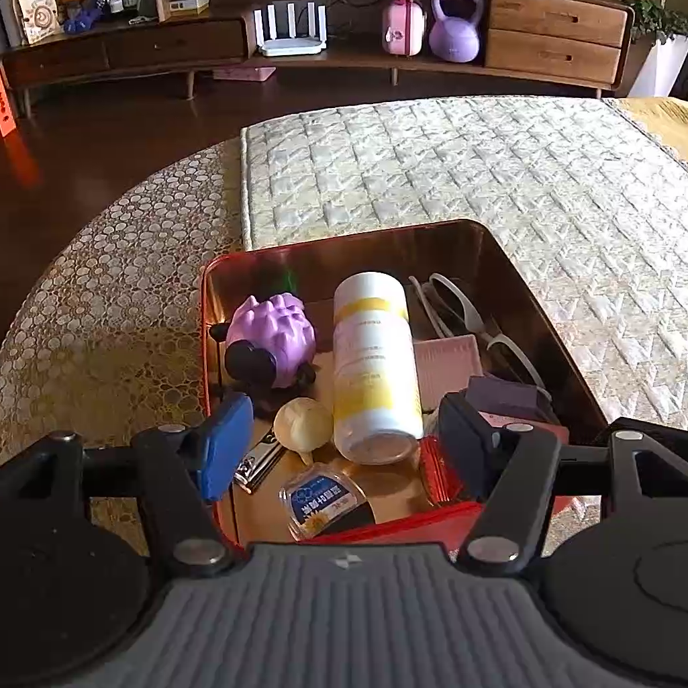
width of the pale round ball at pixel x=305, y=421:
3.0 centimeters.
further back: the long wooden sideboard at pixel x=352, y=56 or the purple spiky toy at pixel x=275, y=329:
The long wooden sideboard.
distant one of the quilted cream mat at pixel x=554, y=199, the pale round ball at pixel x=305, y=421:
The quilted cream mat.
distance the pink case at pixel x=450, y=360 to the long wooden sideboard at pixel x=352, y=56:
164.2 centimeters.
